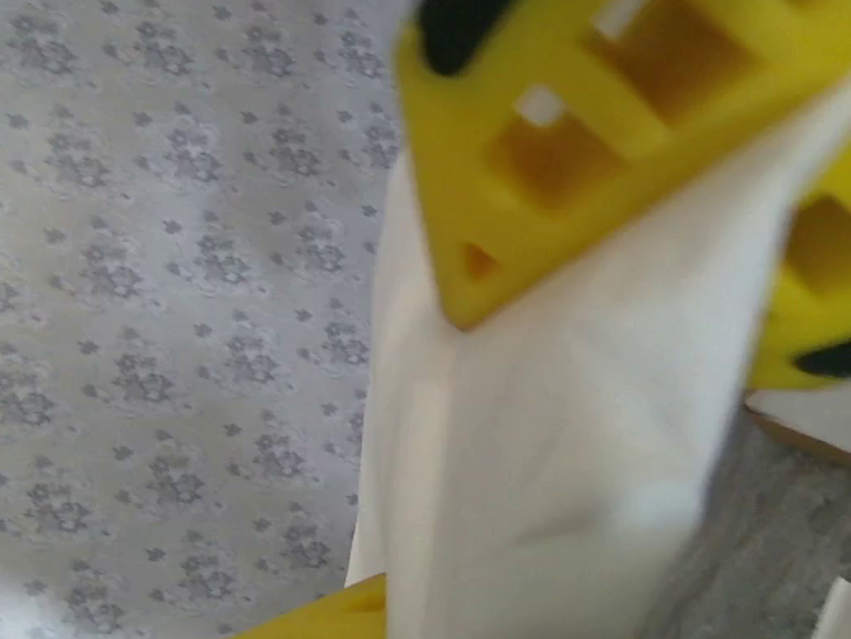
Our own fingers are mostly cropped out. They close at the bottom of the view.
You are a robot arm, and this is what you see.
**Question:** What horizontal-and-vertical displacement aligns the gripper with the paper seen at [540, 445] (cm)?
**Answer:** 1.1 to the right, 4.0 up

**Question:** Please report the distance between the lens and the paper seen at [540, 445]. (in cm) Number only.
**Answer:** 5.8

